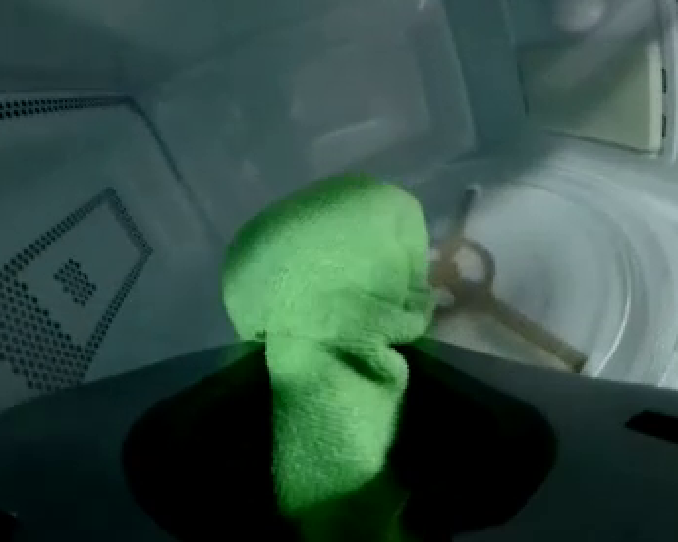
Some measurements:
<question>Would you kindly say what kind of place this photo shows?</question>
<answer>It shows the inside of a microwave oven.</answer>
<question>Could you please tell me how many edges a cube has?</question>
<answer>Twelve edges</answer>
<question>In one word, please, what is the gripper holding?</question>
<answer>Cloth</answer>
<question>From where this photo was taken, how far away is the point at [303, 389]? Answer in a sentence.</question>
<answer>The photo places the point at [303, 389] at a depth of 9.1 centimetres.</answer>
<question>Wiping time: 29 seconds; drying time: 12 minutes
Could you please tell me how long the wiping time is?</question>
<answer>The wiping time is 29 seconds.</answer>
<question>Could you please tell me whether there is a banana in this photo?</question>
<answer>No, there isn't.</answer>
